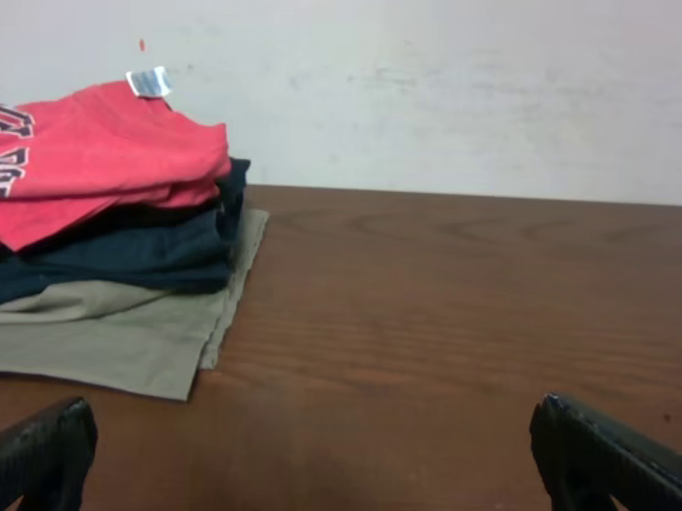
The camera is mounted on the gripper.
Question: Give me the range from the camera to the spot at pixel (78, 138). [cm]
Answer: It's roughly 33.4cm from the lens.

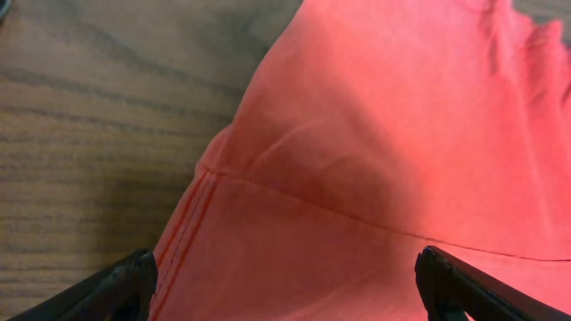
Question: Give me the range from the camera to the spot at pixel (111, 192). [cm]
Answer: It's roughly 11.5cm from the lens.

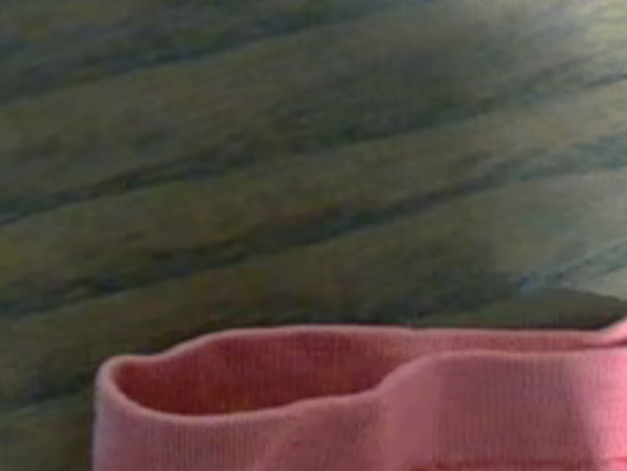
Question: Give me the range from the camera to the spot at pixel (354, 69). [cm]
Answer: It's roughly 10.1cm from the lens.

